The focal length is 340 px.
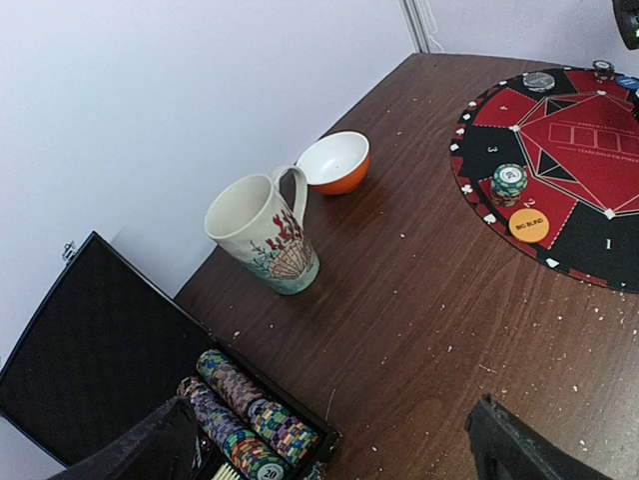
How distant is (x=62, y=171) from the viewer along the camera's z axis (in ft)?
1.170

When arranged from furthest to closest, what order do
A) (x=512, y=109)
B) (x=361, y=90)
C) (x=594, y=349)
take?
1. (x=361, y=90)
2. (x=512, y=109)
3. (x=594, y=349)

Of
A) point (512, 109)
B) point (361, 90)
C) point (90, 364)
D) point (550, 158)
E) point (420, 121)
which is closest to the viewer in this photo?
point (90, 364)

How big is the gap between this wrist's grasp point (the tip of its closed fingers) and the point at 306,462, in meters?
0.216

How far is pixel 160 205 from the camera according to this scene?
48.1cm

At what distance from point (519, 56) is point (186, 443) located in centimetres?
86.1

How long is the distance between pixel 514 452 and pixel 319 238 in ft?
1.377

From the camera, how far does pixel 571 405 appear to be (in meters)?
0.220

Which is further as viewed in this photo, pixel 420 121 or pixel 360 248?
pixel 420 121

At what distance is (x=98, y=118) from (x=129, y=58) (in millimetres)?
96

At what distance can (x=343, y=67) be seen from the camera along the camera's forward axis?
63.0 cm

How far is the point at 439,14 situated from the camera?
2.144 feet

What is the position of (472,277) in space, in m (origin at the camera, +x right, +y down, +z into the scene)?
(0.155, 0.031, 0.341)

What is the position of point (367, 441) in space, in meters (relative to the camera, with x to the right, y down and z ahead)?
(0.036, 0.183, 0.282)

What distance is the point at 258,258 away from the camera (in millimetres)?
360

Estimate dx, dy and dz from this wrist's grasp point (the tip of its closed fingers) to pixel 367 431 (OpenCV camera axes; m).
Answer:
(0.036, 0.123, 0.196)

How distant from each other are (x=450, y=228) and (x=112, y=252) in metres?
0.424

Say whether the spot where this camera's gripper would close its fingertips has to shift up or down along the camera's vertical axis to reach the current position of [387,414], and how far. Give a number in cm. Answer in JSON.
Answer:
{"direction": "down", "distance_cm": 10.6}

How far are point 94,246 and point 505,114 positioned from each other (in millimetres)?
633

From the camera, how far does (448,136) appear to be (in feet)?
1.617

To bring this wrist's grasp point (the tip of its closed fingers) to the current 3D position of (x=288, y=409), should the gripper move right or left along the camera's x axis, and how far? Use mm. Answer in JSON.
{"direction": "left", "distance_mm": 42}

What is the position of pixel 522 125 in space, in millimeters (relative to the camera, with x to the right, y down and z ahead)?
(299, -191, 438)

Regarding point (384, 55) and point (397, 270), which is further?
point (384, 55)

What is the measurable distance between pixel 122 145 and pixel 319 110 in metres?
0.376

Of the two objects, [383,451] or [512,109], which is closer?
[383,451]

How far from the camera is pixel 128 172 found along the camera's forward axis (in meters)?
0.429

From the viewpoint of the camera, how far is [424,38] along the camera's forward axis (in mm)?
731
